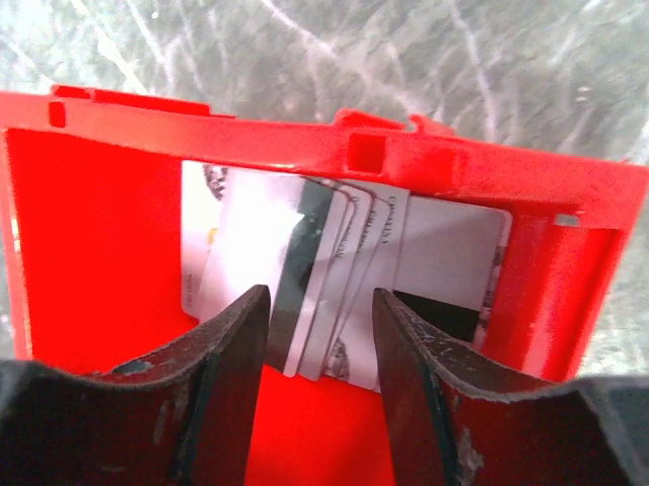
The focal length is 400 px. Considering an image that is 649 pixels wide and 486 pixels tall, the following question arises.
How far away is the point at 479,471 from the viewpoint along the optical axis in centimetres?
6.5

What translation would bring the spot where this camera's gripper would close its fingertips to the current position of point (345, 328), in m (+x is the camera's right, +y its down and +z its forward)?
(0.008, 0.016, 0.016)

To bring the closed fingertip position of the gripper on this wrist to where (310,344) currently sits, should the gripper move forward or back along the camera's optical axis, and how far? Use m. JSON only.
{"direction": "forward", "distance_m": 0.024}

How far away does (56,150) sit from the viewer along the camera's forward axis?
0.434ft

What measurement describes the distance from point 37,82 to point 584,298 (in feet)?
0.925

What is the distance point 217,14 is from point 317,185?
0.287ft

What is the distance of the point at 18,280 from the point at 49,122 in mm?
62

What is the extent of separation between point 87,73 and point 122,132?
14.9 centimetres

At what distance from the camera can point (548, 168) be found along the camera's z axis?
7.7 cm

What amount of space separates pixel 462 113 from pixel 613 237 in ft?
0.209

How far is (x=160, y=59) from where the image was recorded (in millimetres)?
184

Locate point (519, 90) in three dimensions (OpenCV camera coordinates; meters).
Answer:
(0.064, -0.050, 0.128)

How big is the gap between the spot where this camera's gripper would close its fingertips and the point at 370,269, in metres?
0.020

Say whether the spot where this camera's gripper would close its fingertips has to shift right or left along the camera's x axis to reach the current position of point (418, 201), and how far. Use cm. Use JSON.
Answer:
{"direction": "right", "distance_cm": 3.2}

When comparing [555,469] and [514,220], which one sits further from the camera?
[514,220]

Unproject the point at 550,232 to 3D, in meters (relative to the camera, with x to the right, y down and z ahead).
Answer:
(0.054, -0.003, 0.095)

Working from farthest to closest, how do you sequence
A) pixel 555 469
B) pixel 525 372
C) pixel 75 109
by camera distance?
1. pixel 75 109
2. pixel 525 372
3. pixel 555 469

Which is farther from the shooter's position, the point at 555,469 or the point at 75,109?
the point at 75,109

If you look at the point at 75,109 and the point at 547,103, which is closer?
the point at 75,109

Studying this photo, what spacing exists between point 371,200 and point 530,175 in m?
0.075

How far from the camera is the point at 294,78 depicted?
0.522ft

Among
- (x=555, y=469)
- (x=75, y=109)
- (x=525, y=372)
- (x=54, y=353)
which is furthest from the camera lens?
(x=54, y=353)

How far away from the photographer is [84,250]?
5.90 inches

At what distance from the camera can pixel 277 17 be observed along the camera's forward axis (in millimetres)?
157

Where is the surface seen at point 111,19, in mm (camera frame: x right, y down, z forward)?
(-104, -110, 192)

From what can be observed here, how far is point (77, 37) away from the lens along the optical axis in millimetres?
204

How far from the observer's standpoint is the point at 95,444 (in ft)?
0.173
